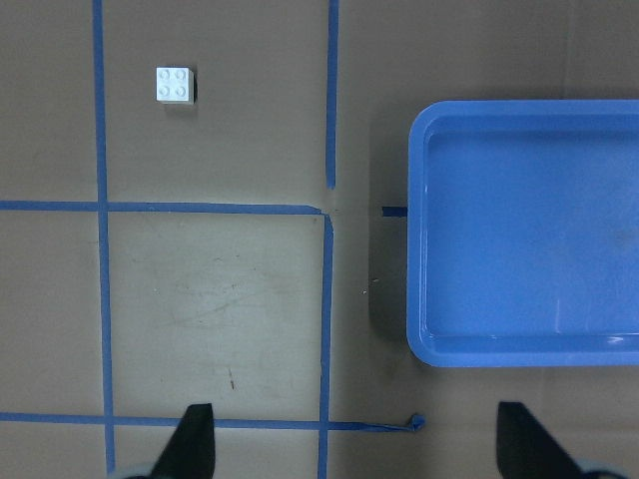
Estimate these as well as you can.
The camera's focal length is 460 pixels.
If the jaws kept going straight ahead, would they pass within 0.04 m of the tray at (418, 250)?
no
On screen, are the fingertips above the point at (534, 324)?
no
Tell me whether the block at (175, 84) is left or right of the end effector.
left
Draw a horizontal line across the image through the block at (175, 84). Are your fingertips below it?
yes
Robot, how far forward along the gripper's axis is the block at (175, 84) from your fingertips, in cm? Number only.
32.6
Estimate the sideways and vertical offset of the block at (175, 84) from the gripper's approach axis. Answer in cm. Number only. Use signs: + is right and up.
(-16.3, 18.0)
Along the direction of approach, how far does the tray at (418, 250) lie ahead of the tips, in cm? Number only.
30.6
